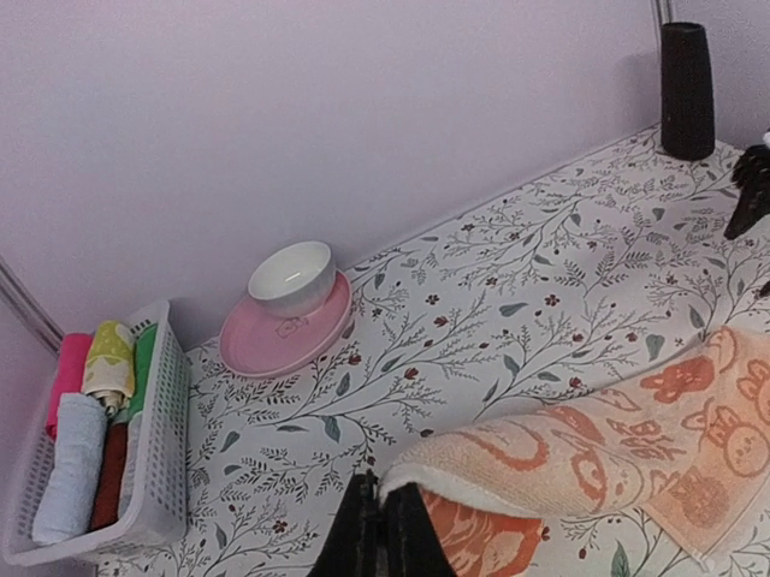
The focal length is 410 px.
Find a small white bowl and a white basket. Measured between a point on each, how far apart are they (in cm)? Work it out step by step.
Small white bowl: at (290, 269), depth ≈ 55.7 cm
White basket: at (153, 519), depth ≈ 28.7 cm
Difference across the image ≈ 24.4 cm
Depth difference = 55.7 − 28.7 = 27.0 cm
Total distance = √(difference across the image² + depth difference²) = √(24.4² + 27.0²) = 36.4 cm
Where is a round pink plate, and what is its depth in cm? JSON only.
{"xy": [262, 345], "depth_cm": 52.4}
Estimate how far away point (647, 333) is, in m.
0.34
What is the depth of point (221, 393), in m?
0.49
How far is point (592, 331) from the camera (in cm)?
37.1
